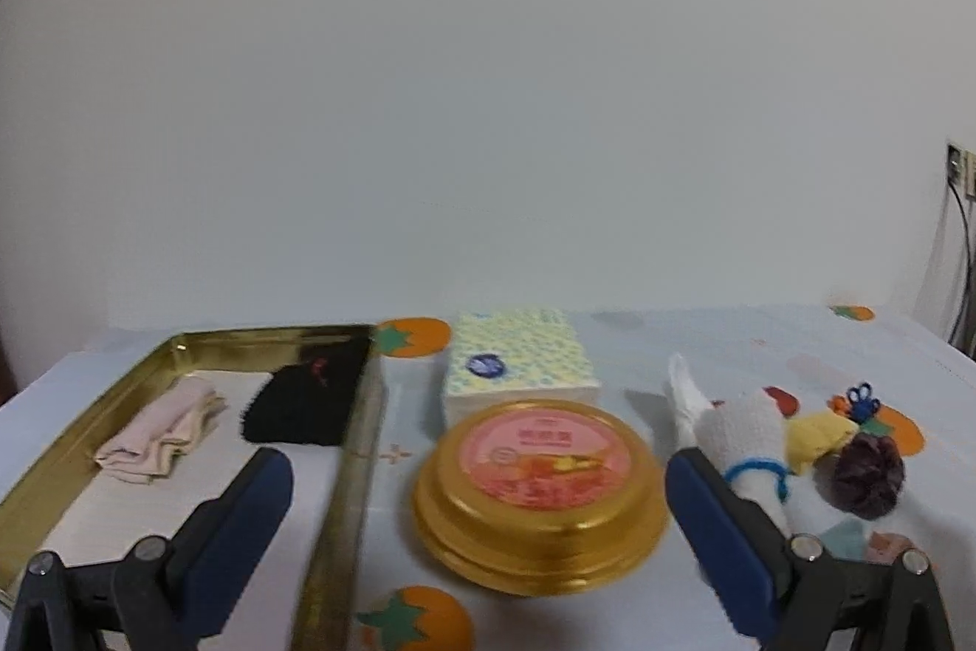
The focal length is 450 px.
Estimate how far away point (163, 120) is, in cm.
39.7
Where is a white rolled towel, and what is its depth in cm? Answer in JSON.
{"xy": [742, 440], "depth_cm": 20.3}
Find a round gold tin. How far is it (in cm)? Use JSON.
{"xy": [539, 506], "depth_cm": 16.2}
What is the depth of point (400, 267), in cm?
47.7
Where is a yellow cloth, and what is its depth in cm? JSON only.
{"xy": [819, 436], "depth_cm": 22.7}
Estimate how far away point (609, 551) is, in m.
0.153
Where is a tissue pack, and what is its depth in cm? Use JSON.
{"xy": [520, 366], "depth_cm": 27.0}
